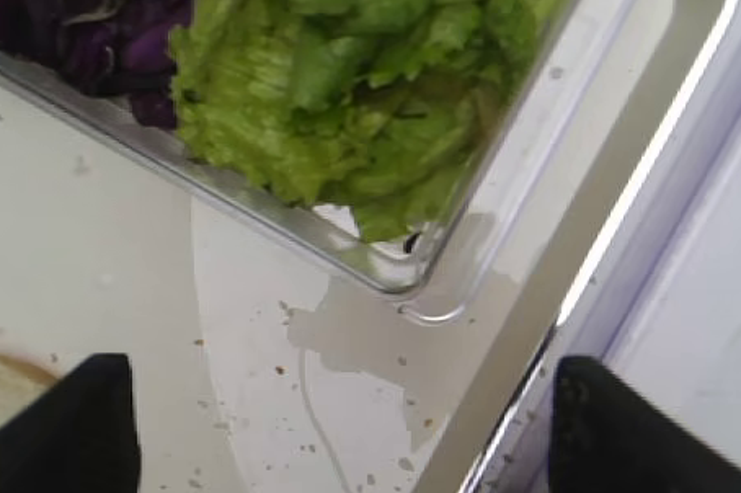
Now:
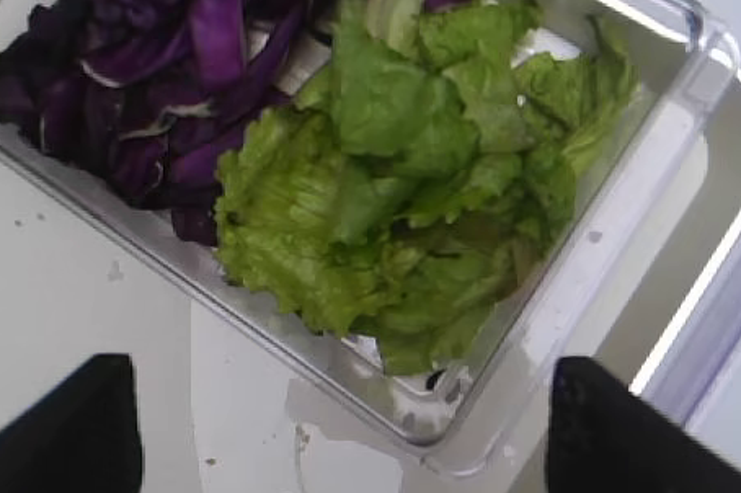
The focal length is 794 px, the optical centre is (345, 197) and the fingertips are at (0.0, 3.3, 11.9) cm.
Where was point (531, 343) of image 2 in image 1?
[500, 187]
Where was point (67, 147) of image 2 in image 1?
[12, 39]
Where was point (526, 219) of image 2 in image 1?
[487, 66]
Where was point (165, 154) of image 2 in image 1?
[115, 38]
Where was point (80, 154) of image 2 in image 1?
[26, 45]
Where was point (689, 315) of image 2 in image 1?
[662, 157]
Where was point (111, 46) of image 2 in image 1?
out of view
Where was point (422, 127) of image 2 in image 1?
out of view
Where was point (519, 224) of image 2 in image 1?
[481, 72]
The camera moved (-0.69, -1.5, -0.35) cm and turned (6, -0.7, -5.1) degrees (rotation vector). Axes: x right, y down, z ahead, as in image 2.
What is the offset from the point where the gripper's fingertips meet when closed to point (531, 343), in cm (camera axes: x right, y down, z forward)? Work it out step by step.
In image 1: (500, 187)
Lens distortion: small
Corrected for the turn = (500, 187) rotated by (-6, 0.7, 5.1) degrees = (507, 285)
Parallax in y = 285 - 343 = -58 px
Pixels from centre = 285 - 197 = 88 px
Depth = (focal length * move down - pixels from centre * move ahead) / parallax = (794 * (-1.5) - 88 * (-0.35)) / (-58) = (-1191 - (-30.8)) / (-58) = -1160.2 / (-58) = 20.0 cm
Right of the camera = (x - centre x) * depth / focal length = (531 - 345) * 20.0 / 794 = 4.7 cm
Down from the camera = (y - centre y) * depth / focal length = (343 - 197) * 20.0 / 794 = 3.7 cm
From the fingertips = (right, down, depth) - fingertips = (4.7, 3.7, 20.0) - (0.0, 3.3, 11.9) = (4.7, 0.4, 8.1) cm
Between the fingers? no
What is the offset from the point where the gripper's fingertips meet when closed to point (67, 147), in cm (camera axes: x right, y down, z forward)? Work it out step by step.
In image 1: (12, 39)
Lens distortion: small
Corrected for the turn = (12, 39) rotated by (-6, 0.7, 5.1) degrees = (40, 97)
Parallax in y = 97 - 147 = -50 px
Pixels from centre = 97 - 197 = -100 px
Depth = (focal length * move down - pixels from centre * move ahead) / parallax = (794 * (-1.5) - (-100) * (-0.35)) / (-50) = (-1191 - 35) / (-50) = -1226 / (-50) = 24.5 cm
Right of the camera = (x - centre x) * depth / focal length = (67 - 345) * 24.5 / 794 = -8.6 cm
Down from the camera = (y - centre y) * depth / focal length = (147 - 197) * 24.5 / 794 = -1.5 cm
From the fingertips = (right, down, depth) - fingertips = (-8.6, -1.5, 24.5) - (0.0, 3.3, 11.9) = (-8.6, -4.8, 12.6) cm
Between the fingers? no
